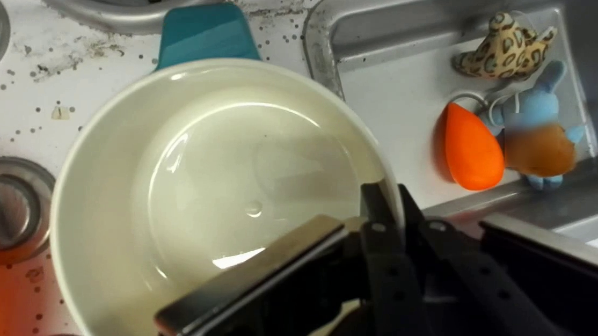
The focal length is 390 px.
What depth would a depth sensor at the camera report for the leopard-print toy seen at x=508, y=58?
(A) 23 inches
(B) 11 inches
(C) 48 inches
(D) 5 inches
Answer: B
The leopard-print toy seen at x=508, y=58 from the blue-and-brown plush seen at x=539, y=149, distance?
(A) 6 inches
(B) 3 inches
(C) 4 inches
(D) 2 inches
Answer: B
Check whether the orange dish seen at x=474, y=155 measures more than 0.8 inches from side to side.
(A) No
(B) Yes
Answer: B
What is the direct line distance between the orange dish seen at x=474, y=155 and the burner seen at x=119, y=1?
(A) 15 inches
(B) 23 inches
(C) 6 inches
(D) 10 inches
Answer: D
